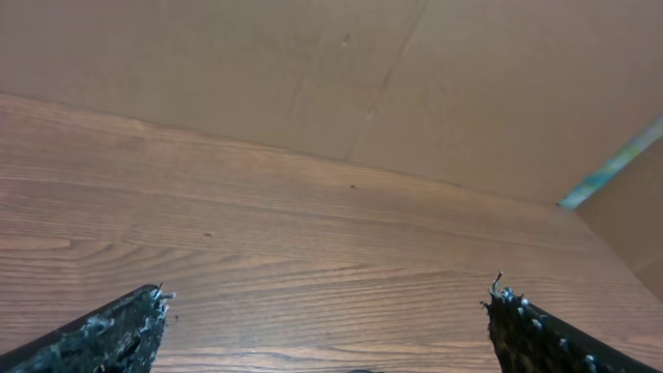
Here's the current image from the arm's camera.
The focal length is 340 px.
Need the farther of the surface at x=536, y=144 and the surface at x=278, y=17 from the camera. -> The surface at x=536, y=144
From where this photo was taken, how far away is the surface at x=450, y=60 in cm? Round it. -> Roughly 60 cm
With the surface at x=256, y=298 as zero, what's the depth of the surface at x=383, y=38 in cm? Round it. -> Roughly 15 cm
